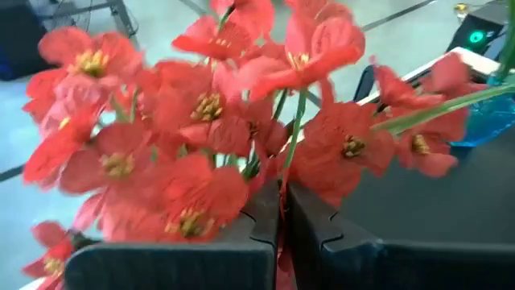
| side offset from the jaws to the stem at pixel (415, 116) (m) | right by 0.06 |
| side offset from the jaws to the blossom at pixel (65, 141) (m) | left by 0.08 |
| side offset from the jaws to the blue vase (m) | right by 0.34 |
| the stem at pixel (415, 116) along-axis offset from fingertips (m) | 0.01 |
